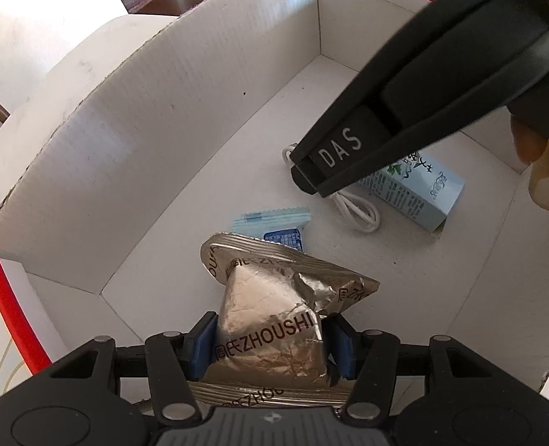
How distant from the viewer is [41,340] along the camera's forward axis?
10.2cm

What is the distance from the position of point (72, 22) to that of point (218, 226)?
3.568 feet

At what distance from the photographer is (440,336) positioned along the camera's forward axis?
91 mm

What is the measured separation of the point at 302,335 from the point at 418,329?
0.319 feet

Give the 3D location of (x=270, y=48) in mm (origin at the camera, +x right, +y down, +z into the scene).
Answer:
(-3, -125, 200)

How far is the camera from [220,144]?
8.94 inches

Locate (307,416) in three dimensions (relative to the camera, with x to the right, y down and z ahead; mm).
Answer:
(7, 39, 56)

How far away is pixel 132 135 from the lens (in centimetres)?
15.8

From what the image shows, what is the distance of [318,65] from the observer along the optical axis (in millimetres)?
248

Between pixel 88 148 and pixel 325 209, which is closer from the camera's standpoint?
pixel 88 148

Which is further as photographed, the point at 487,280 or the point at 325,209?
the point at 325,209

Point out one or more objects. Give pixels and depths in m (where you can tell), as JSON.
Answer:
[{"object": "light blue carton", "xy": [413, 190], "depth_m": 0.164}, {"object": "silver foil snack bag", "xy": [274, 312], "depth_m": 0.115}, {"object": "blue wipes packet", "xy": [270, 224], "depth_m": 0.180}, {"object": "cable", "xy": [354, 211]}]

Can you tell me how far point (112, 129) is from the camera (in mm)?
144

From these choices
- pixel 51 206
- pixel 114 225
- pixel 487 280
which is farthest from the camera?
pixel 114 225

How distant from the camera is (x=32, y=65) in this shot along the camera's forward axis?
708 millimetres

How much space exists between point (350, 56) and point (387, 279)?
0.170m

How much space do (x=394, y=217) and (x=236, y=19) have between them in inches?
6.23

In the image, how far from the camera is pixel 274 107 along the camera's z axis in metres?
0.238
